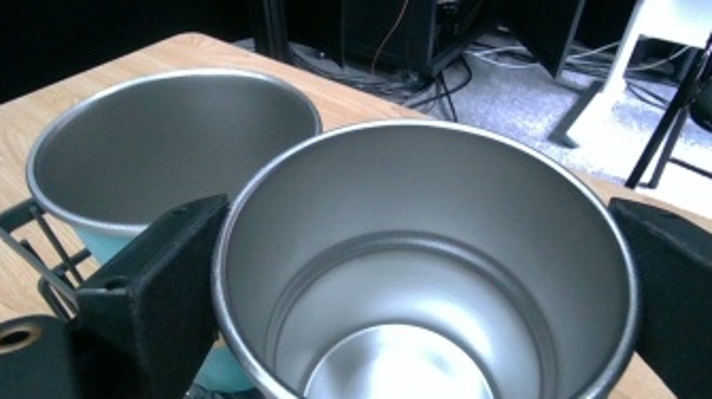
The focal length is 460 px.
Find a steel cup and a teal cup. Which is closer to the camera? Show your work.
Steel cup: at (417, 372), depth ~ 12.2 cm
Teal cup: at (160, 149), depth ~ 17.6 cm
Compare the depths: 12.2 < 17.6
Closer: steel cup
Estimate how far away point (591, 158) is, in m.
1.364
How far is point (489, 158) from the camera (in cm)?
10.2
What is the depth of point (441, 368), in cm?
12.3
